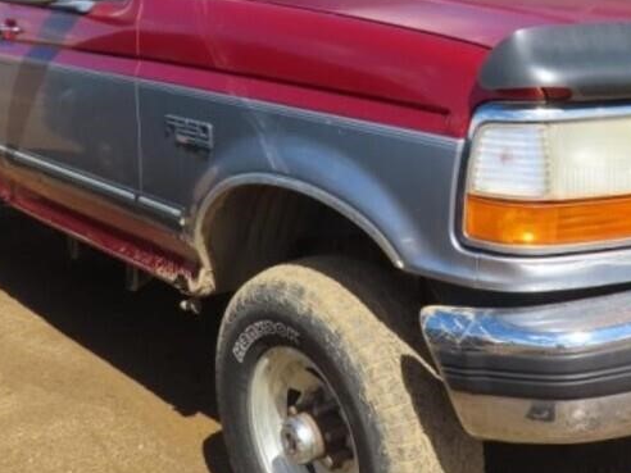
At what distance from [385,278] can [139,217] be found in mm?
1023

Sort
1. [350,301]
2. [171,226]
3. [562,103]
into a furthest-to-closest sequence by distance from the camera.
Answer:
[171,226] → [350,301] → [562,103]

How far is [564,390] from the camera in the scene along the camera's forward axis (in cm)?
201

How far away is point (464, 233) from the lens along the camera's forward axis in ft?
6.83

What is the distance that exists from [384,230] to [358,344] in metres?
0.30

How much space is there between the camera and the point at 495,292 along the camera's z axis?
210 centimetres

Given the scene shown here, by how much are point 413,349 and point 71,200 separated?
5.73 ft

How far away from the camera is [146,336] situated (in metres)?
4.50

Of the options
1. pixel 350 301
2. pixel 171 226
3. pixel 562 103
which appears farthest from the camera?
pixel 171 226

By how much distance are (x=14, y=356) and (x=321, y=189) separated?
2401mm

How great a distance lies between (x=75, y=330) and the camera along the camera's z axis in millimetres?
4612

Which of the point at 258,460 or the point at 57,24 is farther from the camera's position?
the point at 57,24

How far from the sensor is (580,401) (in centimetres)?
203

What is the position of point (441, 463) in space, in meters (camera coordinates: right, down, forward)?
(0.30, 0.53, 2.37)

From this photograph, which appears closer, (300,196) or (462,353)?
(462,353)

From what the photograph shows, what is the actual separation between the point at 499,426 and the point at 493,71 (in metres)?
0.74

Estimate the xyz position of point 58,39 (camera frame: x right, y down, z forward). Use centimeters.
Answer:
(-90, -69, 348)

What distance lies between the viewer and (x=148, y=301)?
496 cm

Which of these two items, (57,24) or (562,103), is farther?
(57,24)

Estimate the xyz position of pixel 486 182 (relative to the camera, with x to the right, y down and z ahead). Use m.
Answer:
(0.35, -0.11, 2.04)

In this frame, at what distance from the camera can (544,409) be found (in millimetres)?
2047

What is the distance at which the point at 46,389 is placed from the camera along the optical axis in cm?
398

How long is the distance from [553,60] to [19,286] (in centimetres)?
395
